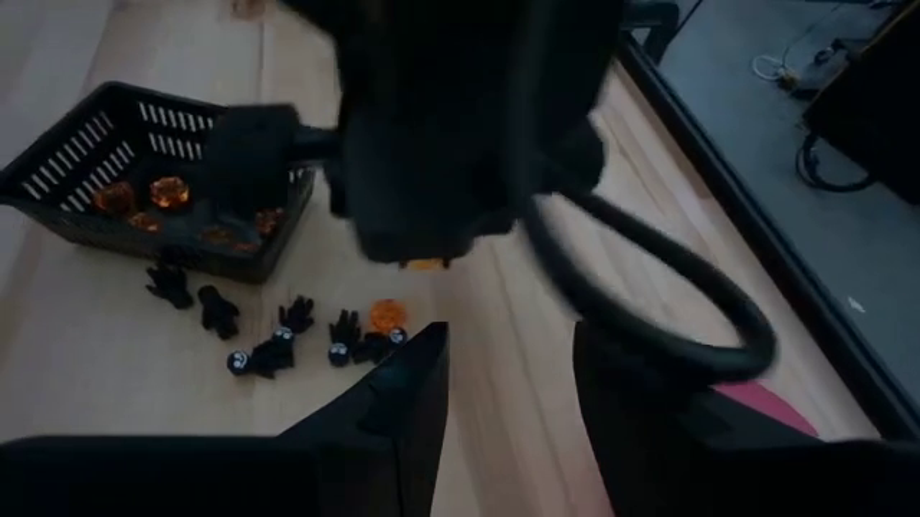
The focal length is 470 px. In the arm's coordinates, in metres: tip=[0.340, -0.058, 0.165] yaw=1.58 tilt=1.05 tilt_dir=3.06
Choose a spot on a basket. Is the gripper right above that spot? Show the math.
Basket: pixel (135, 128)
Where the gripper would land: (432, 501)
Error right in the picture ≈ -0.221 m
Error up in the picture ≈ 0.219 m
Picture right, in the arm's axes = (cos(yaw), sin(yaw)) = (cos(1.58), sin(1.58)) = (-0.009, 1.000)
Picture up, in the arm's axes = (-sin(yaw), cos(yaw)) = (-1.000, -0.009)
Move = error right · picture right + error up · picture up = -0.221 · (-0.009, 1.000) + 0.219 · (-1.000, -0.009) = (-0.217, -0.223) m
New position = tip + move = (0.340, -0.058) + (-0.217, -0.223) = (0.123, -0.281) m
Length of the move = √((-0.217)² + (-0.223)²) = 0.311 m
Lined up (within 0.02 m)? 0.311 ≥ 0.02, so no
